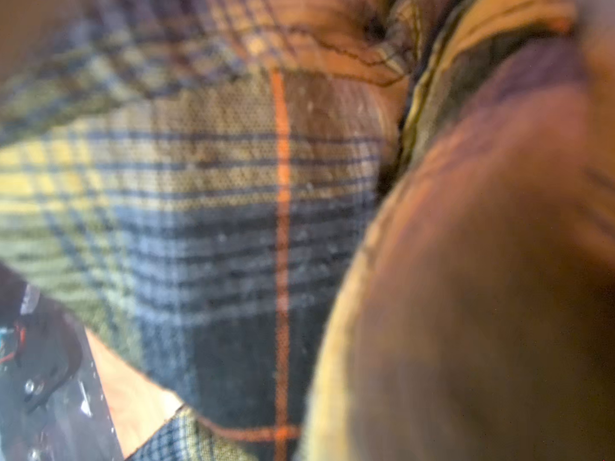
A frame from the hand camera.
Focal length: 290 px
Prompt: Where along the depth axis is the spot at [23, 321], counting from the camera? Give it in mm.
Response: That's 280 mm.

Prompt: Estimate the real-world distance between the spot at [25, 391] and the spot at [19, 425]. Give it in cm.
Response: About 2.7 cm.

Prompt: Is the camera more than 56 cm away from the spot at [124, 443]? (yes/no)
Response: no

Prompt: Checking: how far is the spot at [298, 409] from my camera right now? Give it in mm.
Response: The depth is 64 mm.

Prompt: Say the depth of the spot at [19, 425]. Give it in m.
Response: Approximately 0.291 m.

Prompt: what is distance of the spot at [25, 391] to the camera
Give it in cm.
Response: Around 29.5 cm.

